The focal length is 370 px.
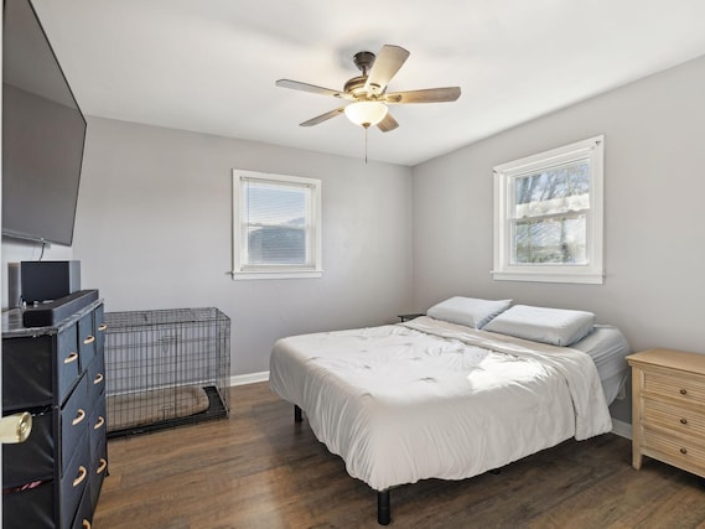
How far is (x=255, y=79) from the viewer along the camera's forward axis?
264 centimetres

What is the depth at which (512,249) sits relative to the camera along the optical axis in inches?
147

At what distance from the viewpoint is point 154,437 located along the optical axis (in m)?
2.72

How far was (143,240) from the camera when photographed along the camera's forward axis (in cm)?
348

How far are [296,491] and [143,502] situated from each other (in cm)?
82

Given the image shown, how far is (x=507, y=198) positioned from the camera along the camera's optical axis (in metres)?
3.76

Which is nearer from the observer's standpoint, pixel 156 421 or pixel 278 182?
pixel 156 421

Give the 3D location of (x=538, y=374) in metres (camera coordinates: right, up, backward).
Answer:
(1.08, -0.64, -2.17)

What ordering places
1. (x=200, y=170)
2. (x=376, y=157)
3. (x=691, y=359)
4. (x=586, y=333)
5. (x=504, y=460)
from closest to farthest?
(x=504, y=460) → (x=691, y=359) → (x=586, y=333) → (x=200, y=170) → (x=376, y=157)

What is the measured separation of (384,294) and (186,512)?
334cm

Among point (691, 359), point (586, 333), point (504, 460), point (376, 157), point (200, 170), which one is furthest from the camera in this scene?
point (376, 157)

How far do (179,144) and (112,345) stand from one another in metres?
1.97

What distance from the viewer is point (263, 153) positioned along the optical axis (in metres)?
4.02

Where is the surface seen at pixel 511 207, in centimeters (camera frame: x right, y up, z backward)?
(159, 57, -374)

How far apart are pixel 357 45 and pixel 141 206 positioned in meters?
2.49

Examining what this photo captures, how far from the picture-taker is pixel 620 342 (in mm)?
2656

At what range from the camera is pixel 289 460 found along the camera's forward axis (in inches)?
94.6

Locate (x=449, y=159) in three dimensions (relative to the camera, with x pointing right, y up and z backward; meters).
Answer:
(1.14, 1.25, -4.40)

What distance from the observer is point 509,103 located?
10.0 ft

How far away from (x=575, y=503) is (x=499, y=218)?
2513 mm

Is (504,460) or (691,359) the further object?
(691,359)

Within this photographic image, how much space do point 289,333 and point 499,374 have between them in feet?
8.41

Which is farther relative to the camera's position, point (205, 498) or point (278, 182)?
point (278, 182)
